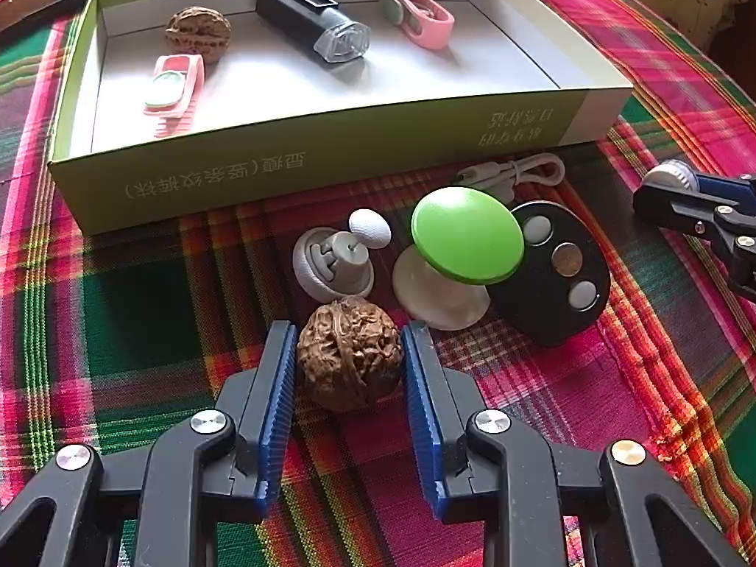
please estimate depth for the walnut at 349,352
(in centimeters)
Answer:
10.4 cm.
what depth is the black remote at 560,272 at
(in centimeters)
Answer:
12.5 cm.
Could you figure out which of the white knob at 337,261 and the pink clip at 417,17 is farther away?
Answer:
The pink clip.
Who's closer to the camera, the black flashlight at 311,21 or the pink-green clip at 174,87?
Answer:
The pink-green clip.
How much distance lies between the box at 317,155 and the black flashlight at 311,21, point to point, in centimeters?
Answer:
9.4 cm.
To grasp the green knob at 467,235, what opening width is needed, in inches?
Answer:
1.3 in.
